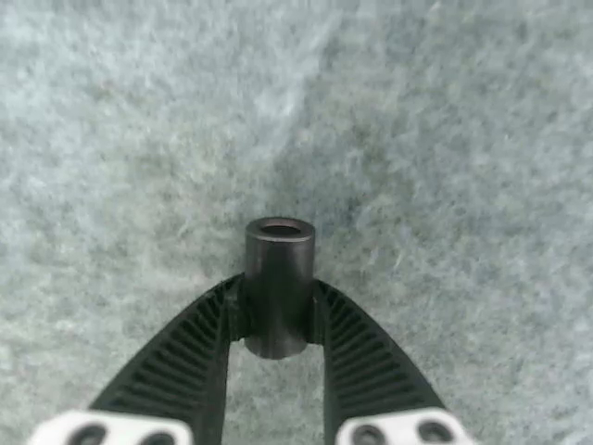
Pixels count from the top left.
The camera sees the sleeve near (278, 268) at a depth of 106 millimeters.
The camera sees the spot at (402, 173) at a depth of 121 millimeters.
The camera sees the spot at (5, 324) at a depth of 126 millimeters.
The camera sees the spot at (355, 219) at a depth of 124 millimeters.
